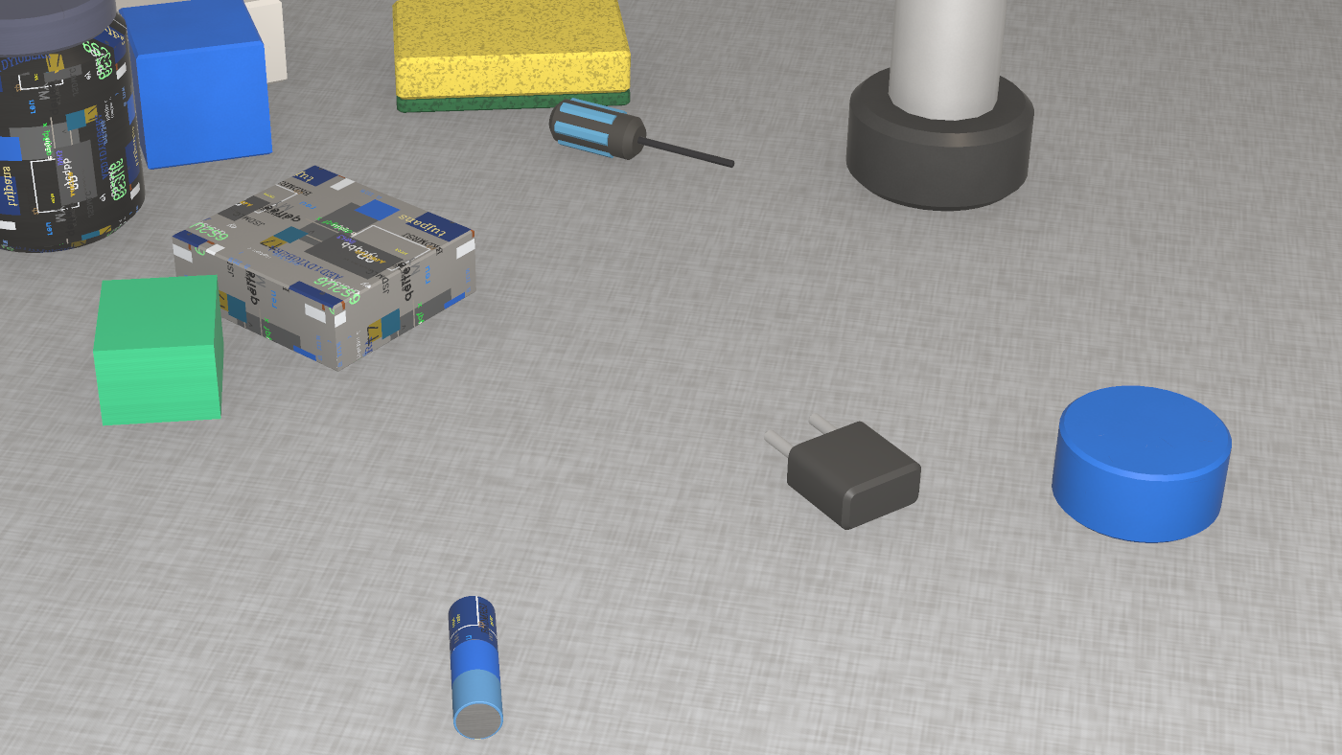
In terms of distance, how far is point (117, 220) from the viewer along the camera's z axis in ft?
3.022

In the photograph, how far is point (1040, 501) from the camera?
0.787 metres

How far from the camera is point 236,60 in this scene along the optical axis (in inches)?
37.88

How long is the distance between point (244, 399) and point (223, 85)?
188 mm

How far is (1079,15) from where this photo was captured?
1128 millimetres

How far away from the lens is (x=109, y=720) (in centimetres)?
68.5

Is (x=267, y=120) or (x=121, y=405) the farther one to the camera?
(x=267, y=120)

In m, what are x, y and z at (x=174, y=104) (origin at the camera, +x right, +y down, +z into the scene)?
(-0.202, -0.111, 0.963)

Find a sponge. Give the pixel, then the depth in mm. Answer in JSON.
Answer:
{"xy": [508, 54], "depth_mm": 1018}

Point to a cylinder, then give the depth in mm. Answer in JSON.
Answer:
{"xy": [1141, 464], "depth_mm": 759}

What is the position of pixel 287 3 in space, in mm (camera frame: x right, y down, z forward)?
(-182, -178, 1123)

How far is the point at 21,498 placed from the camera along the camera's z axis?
777 millimetres

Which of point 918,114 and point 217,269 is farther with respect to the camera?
point 918,114

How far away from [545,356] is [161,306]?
0.138 metres

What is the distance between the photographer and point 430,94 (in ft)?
3.351

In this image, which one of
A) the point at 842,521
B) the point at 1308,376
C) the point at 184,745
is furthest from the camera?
the point at 1308,376

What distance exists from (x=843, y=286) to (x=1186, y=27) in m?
0.308

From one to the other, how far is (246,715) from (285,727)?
0.013 m

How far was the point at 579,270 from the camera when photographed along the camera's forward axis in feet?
2.992
